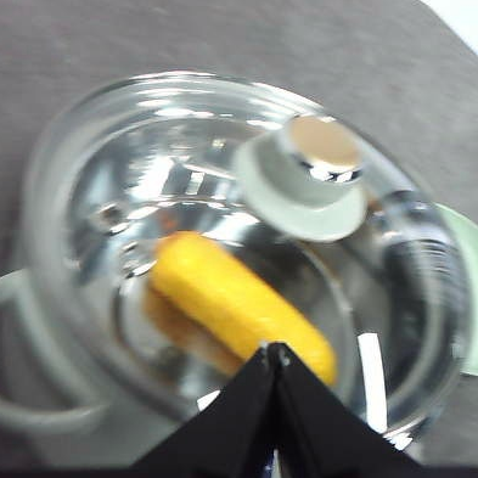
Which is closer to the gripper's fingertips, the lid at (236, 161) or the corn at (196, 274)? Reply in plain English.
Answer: Of the lid at (236, 161) and the corn at (196, 274), the one closer to the gripper's fingertips is the lid.
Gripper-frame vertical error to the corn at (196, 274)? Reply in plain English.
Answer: The up/down offset of the corn at (196, 274) from the tool axis, in the gripper's own frame, is 56 mm down.
